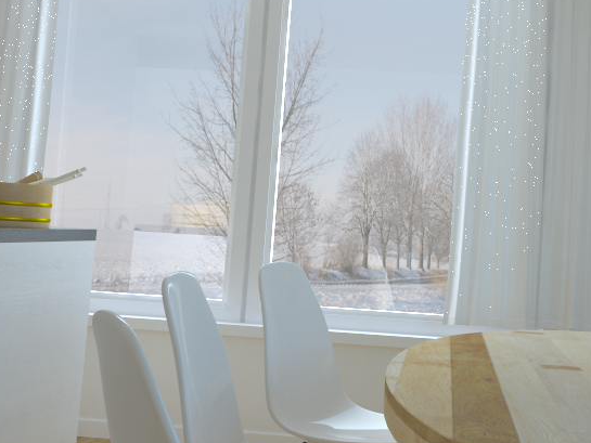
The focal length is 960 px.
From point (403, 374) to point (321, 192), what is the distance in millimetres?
2593

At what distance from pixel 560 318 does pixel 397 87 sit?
1.29m

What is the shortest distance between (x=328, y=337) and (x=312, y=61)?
1.93m

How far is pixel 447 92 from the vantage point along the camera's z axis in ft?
14.5

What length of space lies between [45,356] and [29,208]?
47 cm

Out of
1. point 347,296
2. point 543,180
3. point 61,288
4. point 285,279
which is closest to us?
point 285,279

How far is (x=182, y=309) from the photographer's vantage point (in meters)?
2.05

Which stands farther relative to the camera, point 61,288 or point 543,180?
point 543,180

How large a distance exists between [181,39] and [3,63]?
0.82 metres

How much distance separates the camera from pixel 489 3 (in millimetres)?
4292

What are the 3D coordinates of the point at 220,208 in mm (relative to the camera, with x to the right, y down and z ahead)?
(-349, -65, 4591)

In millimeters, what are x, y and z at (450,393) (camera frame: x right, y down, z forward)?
(281, 310, 1760)

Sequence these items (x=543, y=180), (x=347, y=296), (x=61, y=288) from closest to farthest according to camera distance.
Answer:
(x=61, y=288) < (x=543, y=180) < (x=347, y=296)

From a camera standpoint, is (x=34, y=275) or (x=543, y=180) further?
(x=543, y=180)

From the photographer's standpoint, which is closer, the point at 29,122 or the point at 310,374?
the point at 310,374

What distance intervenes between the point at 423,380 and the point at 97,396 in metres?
2.95

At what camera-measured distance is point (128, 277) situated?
15.3ft

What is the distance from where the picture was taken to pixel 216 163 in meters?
4.60

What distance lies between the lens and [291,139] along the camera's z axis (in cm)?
454

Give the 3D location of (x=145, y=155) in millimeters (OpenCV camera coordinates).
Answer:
(-709, -319, 4651)

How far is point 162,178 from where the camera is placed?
464 cm

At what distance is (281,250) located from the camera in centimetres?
454

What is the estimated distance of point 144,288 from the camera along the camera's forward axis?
15.2ft
